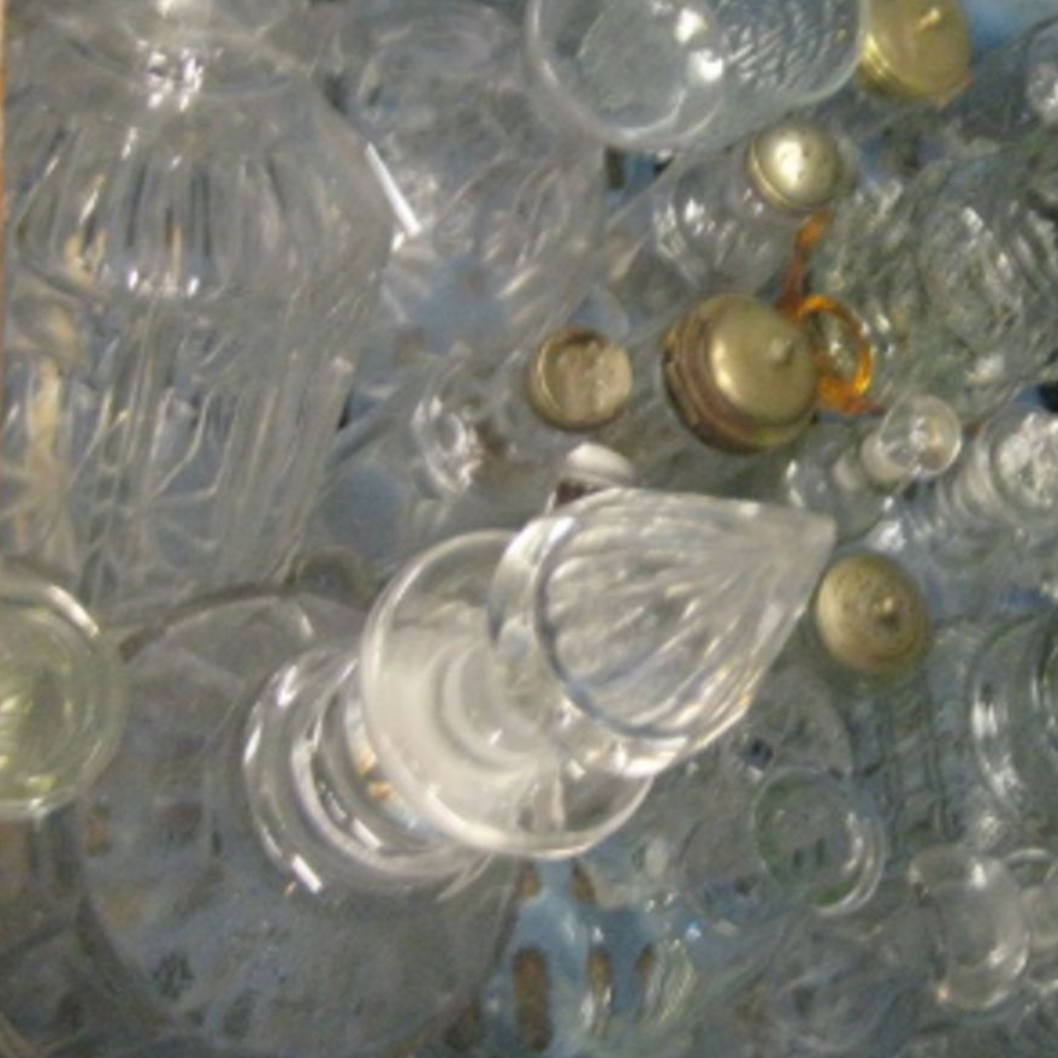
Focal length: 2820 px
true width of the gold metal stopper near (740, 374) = 0.038 m
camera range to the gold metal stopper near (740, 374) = 0.648 m
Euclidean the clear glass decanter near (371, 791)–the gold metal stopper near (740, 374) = 0.140 m
